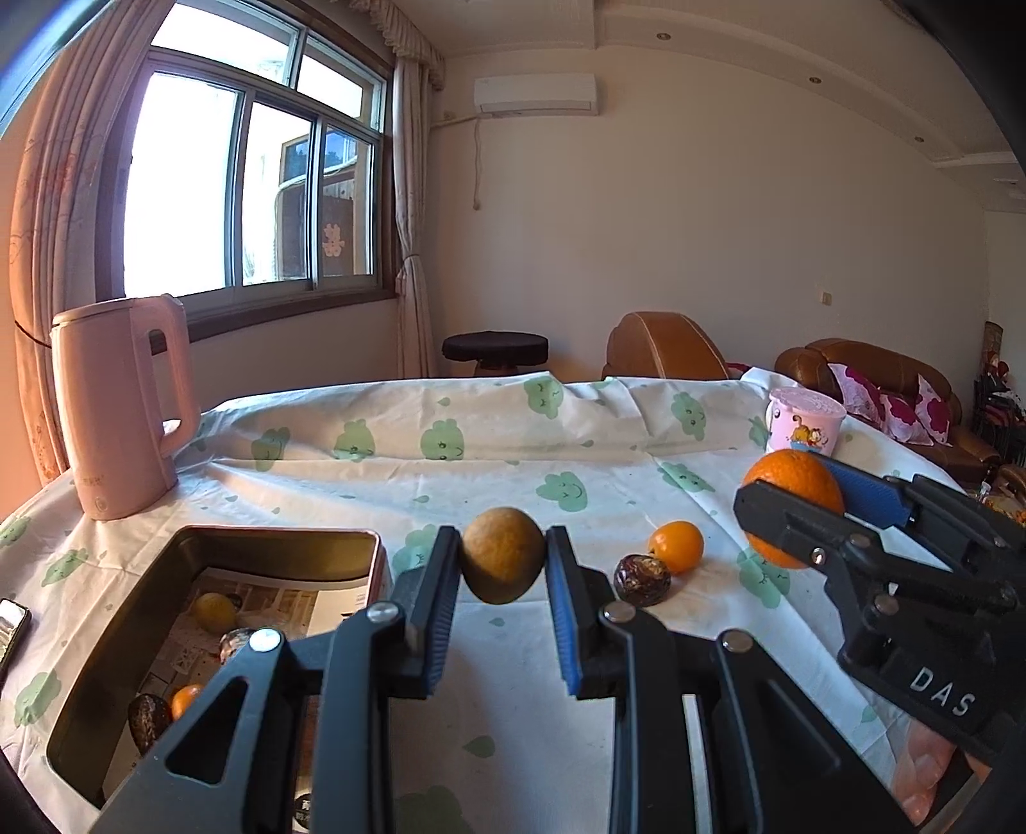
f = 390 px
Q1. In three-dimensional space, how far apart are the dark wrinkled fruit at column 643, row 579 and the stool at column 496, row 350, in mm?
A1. approximately 1893 mm

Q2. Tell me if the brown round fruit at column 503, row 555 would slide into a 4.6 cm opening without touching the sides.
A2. yes

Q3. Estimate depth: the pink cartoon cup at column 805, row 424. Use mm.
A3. approximately 328 mm

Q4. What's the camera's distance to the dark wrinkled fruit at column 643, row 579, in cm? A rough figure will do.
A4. approximately 21 cm

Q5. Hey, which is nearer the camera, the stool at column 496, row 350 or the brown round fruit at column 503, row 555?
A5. the brown round fruit

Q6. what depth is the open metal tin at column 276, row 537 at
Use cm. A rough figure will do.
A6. approximately 20 cm

